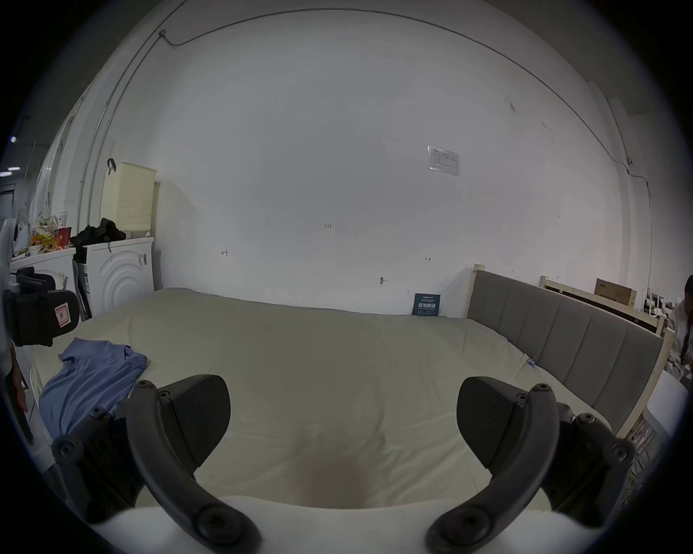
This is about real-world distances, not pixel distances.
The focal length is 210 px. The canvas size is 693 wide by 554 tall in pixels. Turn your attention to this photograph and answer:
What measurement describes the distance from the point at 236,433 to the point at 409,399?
0.423m

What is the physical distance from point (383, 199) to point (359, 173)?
204 mm

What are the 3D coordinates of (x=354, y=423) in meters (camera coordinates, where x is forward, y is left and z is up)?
(0.382, -0.018, -0.326)

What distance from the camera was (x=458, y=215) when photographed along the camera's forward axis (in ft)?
3.670

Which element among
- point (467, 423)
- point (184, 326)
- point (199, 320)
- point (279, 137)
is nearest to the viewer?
point (467, 423)

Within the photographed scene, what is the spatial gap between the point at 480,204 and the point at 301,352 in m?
1.339

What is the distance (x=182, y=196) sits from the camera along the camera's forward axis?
1053 millimetres

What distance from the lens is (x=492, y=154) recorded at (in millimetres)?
1035

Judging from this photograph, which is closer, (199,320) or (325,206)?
(199,320)

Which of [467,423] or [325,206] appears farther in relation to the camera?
[325,206]

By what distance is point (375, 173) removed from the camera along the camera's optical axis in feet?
3.516

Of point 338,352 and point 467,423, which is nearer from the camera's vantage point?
point 467,423

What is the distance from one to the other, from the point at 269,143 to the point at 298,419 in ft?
4.421

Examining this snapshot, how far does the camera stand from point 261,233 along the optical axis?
111.9cm

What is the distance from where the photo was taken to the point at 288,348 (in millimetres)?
674

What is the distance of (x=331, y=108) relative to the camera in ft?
3.225

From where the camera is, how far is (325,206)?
3.612 ft

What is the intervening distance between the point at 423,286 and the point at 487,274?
393 mm

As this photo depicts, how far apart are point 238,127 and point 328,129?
1.999 ft

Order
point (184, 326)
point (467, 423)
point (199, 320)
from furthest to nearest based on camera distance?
point (199, 320)
point (184, 326)
point (467, 423)

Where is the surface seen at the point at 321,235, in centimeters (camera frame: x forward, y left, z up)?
(112.9, 14.3, 23.6)

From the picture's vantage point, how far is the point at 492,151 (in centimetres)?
103.0

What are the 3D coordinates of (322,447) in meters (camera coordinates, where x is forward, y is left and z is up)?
(0.311, 0.046, -0.335)
